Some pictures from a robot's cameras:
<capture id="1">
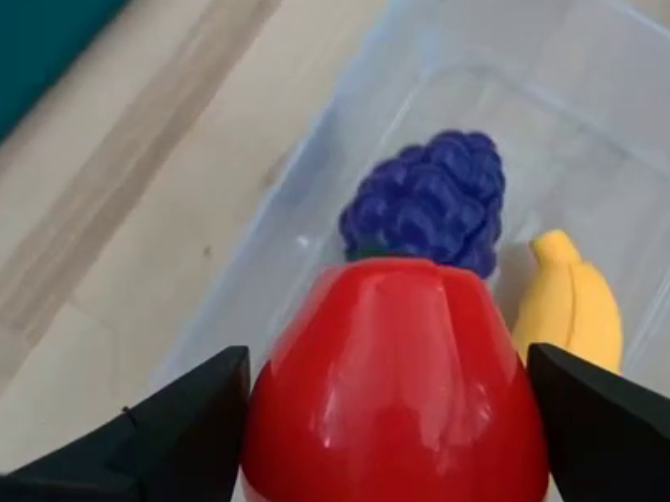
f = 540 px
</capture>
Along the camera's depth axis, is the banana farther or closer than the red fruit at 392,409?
farther
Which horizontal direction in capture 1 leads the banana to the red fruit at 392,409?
left
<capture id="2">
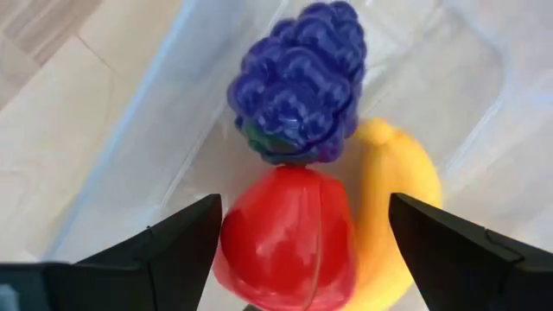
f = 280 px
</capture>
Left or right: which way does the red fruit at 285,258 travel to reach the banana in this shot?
right
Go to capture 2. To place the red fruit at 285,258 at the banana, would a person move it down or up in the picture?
up
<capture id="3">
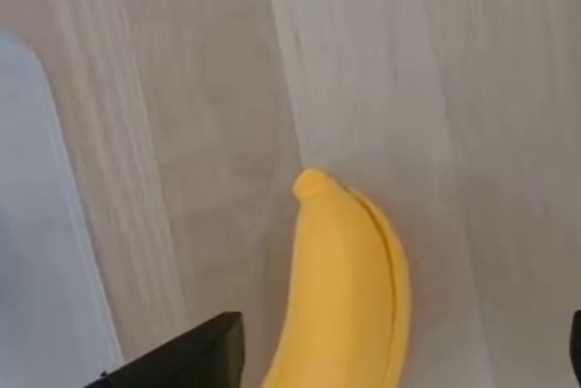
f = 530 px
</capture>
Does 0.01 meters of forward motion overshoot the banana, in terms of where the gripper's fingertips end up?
No
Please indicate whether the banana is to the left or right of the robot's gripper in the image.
left
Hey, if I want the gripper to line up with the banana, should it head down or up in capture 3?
down
